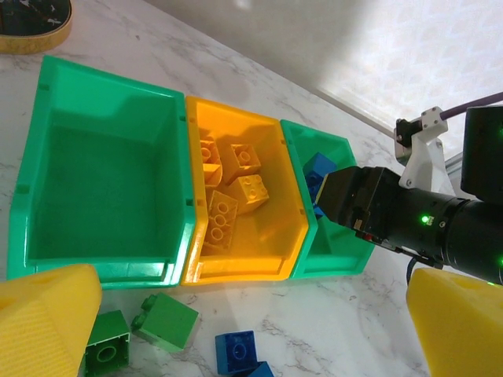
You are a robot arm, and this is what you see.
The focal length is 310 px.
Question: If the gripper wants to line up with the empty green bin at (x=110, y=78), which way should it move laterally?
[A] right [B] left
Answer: [B]

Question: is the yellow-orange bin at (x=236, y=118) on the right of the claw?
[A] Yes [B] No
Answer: [B]

